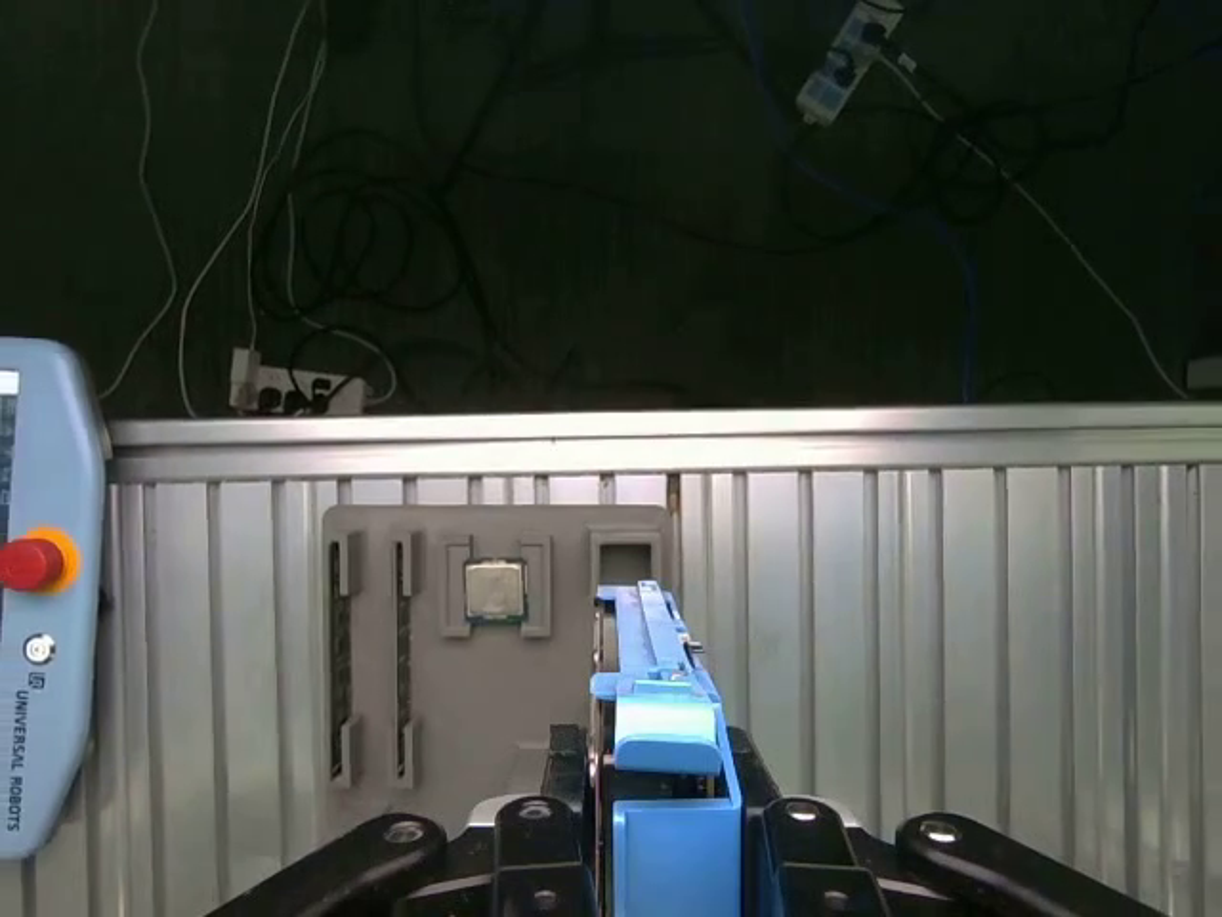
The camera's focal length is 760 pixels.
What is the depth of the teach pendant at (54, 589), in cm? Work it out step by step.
Actual size ≈ 27.6 cm
Endpoints: (54, 342), (54, 828)
Size in the image = 828 − 342 = 486 px
Distance = focal length × actual size ÷ size in the image = 760 × 27.6 ÷ 486 = 43.2 cm
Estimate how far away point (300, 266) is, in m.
1.276
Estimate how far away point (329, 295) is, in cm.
127.6
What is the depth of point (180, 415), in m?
1.277
